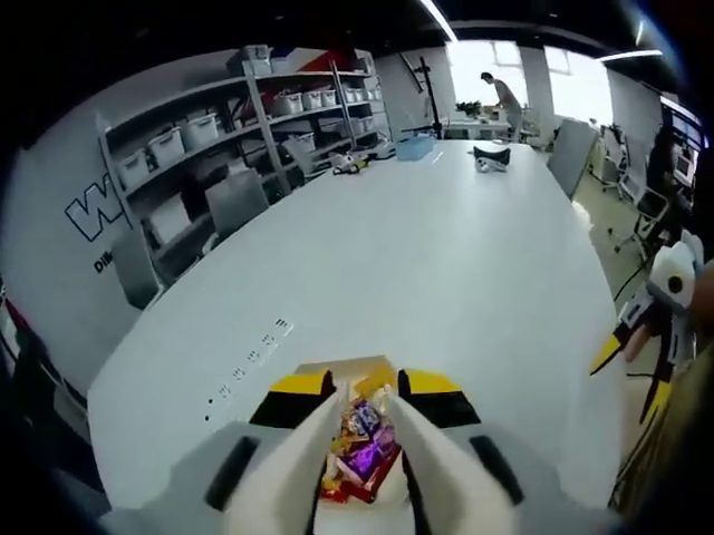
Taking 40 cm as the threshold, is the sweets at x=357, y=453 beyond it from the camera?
Nope
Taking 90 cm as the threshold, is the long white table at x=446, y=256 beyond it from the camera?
Nope
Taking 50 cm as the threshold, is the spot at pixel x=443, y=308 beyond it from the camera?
Nope
